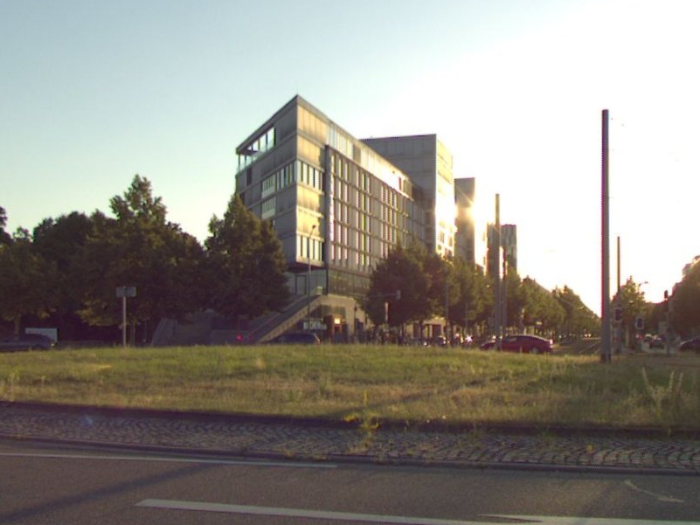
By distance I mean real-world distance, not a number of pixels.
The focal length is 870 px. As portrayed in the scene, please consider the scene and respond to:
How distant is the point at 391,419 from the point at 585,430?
2273mm

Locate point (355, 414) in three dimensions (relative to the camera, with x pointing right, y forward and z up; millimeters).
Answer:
(58, 11193, -1911)

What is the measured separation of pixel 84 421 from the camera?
11.5 metres

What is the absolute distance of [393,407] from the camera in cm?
1210

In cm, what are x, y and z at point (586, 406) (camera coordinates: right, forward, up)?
(330, 1240, -197)

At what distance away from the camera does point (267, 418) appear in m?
11.2

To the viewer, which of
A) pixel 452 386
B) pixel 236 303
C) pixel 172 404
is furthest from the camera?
pixel 236 303

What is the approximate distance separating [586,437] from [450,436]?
4.99 ft

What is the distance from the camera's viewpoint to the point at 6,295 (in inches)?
2393

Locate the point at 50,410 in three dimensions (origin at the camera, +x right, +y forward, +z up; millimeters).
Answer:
(-4441, 12565, -2118)

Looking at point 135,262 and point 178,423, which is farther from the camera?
point 135,262

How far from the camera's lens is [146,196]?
67.5 meters

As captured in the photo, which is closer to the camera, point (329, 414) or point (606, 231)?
point (329, 414)

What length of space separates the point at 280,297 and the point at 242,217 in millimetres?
7213

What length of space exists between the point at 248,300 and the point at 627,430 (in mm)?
58305

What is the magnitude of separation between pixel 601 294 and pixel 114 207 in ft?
154

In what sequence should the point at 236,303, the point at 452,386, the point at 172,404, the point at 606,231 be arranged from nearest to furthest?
1. the point at 172,404
2. the point at 452,386
3. the point at 606,231
4. the point at 236,303

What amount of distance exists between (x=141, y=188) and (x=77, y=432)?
59.1 metres

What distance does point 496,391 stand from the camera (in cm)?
1466

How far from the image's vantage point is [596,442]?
32.0 ft

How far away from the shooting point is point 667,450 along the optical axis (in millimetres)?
9284

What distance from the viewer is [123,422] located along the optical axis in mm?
11248
